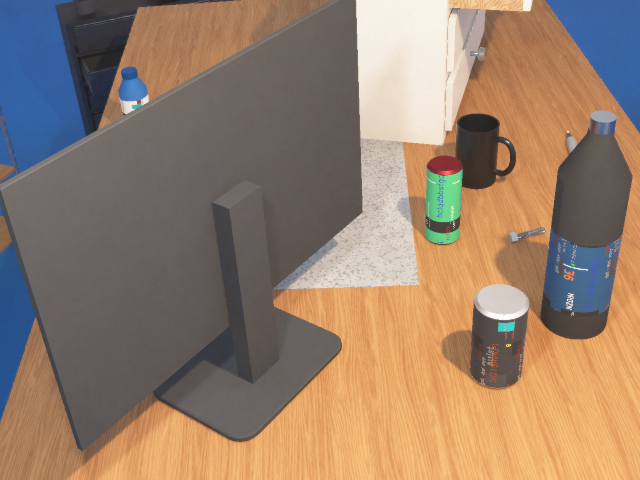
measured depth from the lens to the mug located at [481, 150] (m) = 1.45
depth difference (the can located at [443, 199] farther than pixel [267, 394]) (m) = 0.20
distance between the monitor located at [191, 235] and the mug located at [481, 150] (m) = 0.64
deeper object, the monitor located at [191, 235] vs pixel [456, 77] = pixel [456, 77]
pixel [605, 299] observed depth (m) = 1.15
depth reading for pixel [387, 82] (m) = 1.57
